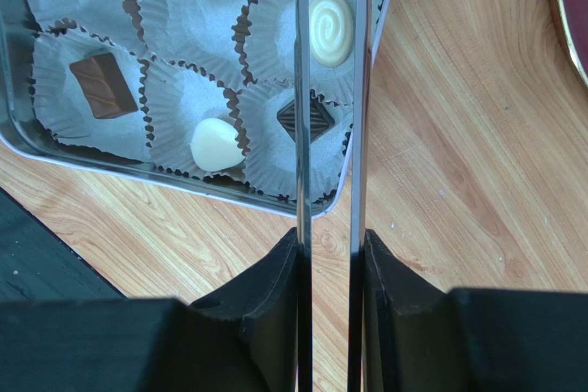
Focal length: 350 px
(1) Measure the straight-line distance from the tin at (x=4, y=115) to the chocolate at (x=104, y=74).
Options: 96 mm | 175 mm | 52 mm
Solution: 52 mm
(2) How wide should I open the fingers to get around the chocolate at (x=104, y=74)?
Options: 40 mm | 24 mm
Solution: 24 mm
(3) Please report the distance between the lens and the chocolate at (x=104, y=74).
Options: 43 mm | 20 mm | 93 mm | 200 mm
Solution: 200 mm
